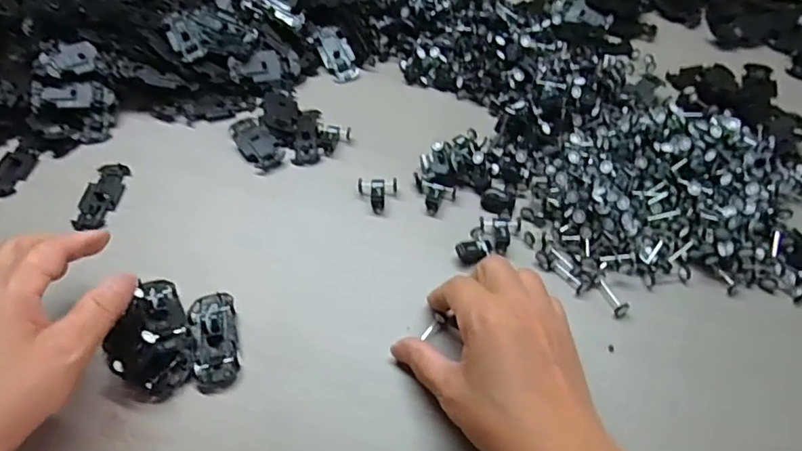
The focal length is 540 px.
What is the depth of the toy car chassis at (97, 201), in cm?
43.6
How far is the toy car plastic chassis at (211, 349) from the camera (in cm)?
35.2
